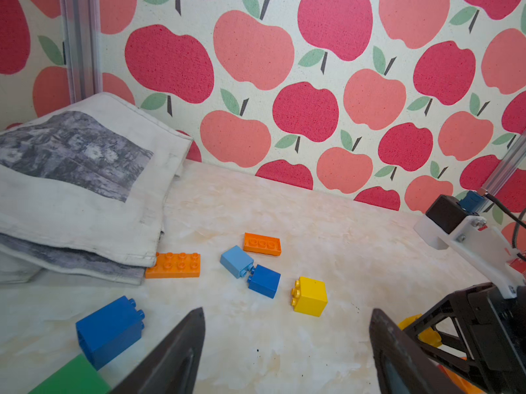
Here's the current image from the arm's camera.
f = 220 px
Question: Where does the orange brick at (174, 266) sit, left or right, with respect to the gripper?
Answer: For the orange brick at (174, 266), it's left.

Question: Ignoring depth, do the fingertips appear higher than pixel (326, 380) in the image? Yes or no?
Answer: Yes.

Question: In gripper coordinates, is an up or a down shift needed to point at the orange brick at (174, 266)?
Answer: Move down.

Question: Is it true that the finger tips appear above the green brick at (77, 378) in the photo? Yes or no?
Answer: Yes.

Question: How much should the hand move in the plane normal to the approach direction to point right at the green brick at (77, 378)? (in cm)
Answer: Move 15.6 centimetres left and 10.2 centimetres down.

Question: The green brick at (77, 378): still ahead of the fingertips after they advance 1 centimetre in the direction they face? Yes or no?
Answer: Yes

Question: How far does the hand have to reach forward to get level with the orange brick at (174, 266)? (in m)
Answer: That'd be 0.158 metres.

